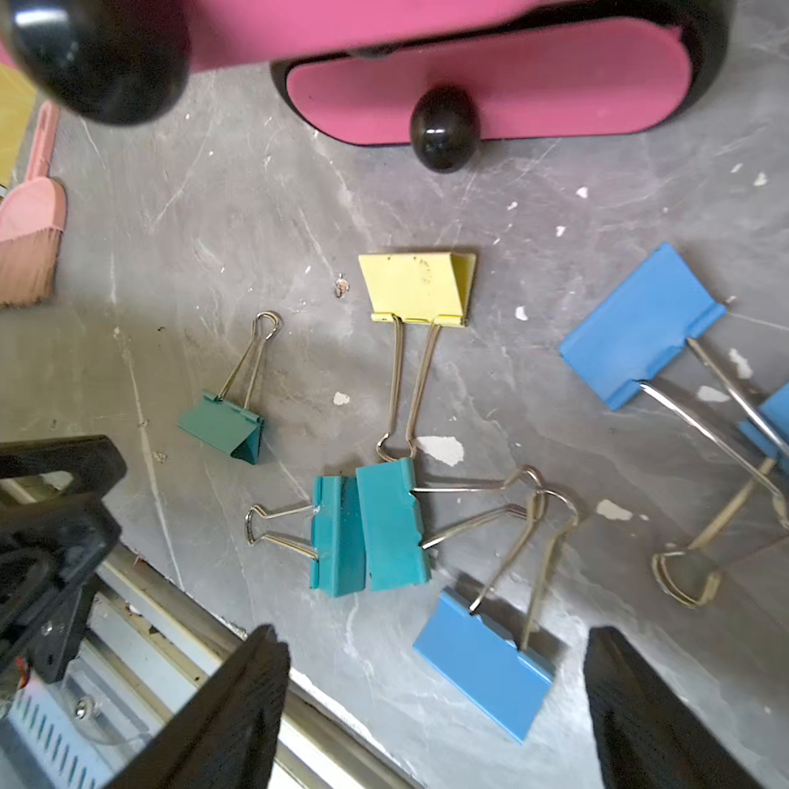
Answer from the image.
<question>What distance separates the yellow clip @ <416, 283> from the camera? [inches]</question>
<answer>It's roughly 8.1 inches from the lens.</answer>
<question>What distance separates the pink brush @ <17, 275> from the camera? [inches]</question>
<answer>It's roughly 15.9 inches from the lens.</answer>
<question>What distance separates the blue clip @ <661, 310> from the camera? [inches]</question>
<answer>It's roughly 6.4 inches from the lens.</answer>
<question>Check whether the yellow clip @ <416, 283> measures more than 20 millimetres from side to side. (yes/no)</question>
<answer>Yes</answer>
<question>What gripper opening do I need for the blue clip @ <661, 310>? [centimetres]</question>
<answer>3.2 centimetres, roughly.</answer>
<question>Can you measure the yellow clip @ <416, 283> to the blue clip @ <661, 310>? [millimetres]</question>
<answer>About 102 millimetres.</answer>
